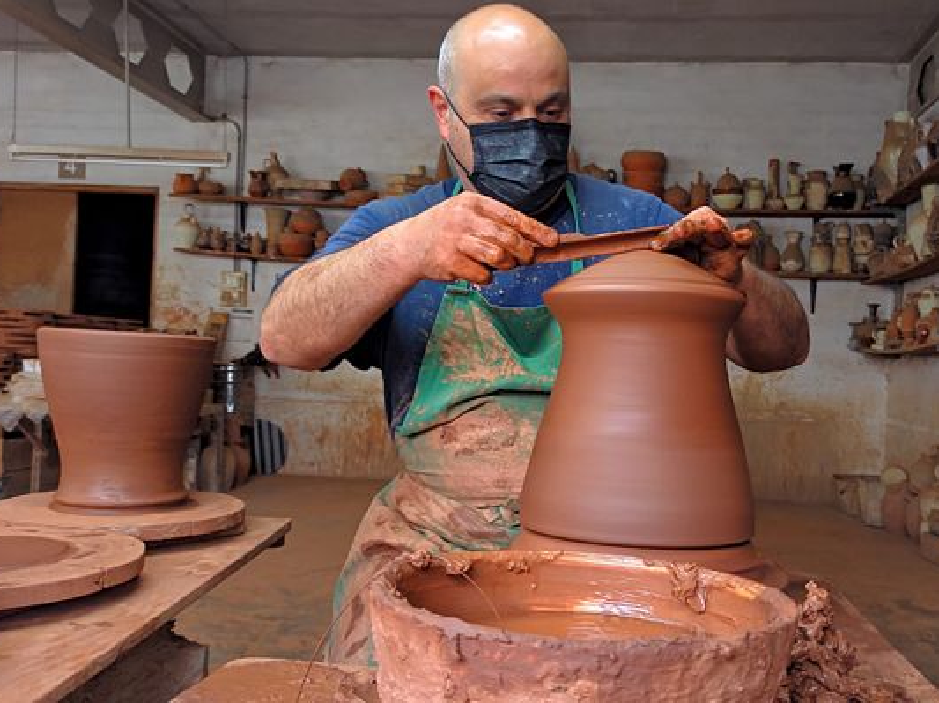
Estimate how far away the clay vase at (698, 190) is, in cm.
764.8
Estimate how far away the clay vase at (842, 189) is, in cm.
750.4
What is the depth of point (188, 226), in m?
8.04
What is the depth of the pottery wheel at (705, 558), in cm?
128.5
